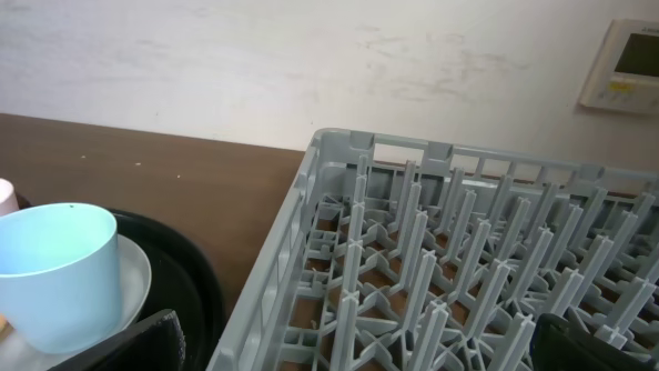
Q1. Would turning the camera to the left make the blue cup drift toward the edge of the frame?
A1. no

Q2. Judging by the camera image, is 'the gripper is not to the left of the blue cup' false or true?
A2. true

